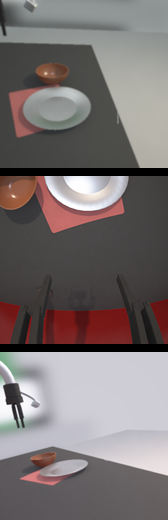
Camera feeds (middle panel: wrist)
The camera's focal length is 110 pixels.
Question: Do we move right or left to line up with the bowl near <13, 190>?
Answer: Left

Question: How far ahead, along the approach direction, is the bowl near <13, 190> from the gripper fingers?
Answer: 10.6in

